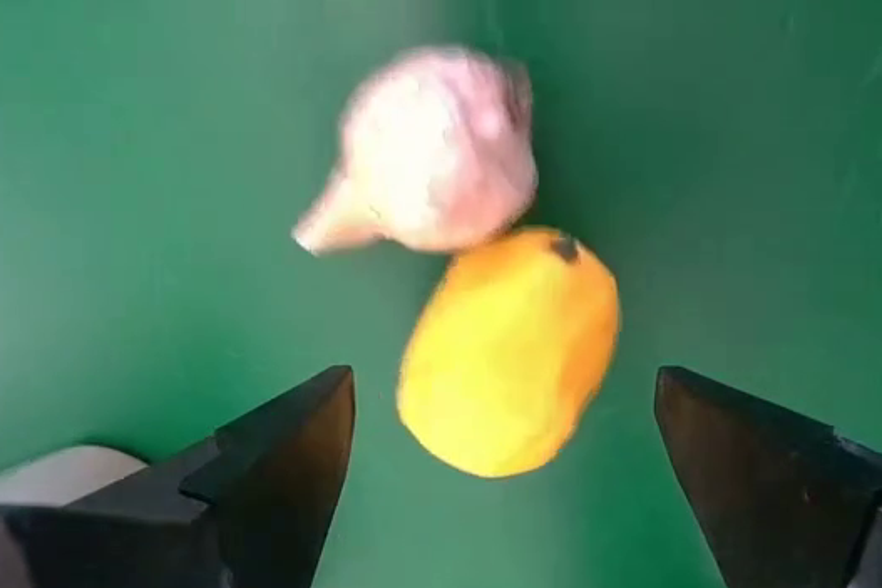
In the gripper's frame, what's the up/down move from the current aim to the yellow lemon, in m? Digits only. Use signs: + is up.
0.006
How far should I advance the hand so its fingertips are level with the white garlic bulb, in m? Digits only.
0.013
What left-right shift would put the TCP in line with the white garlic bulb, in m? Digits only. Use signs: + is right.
-0.017
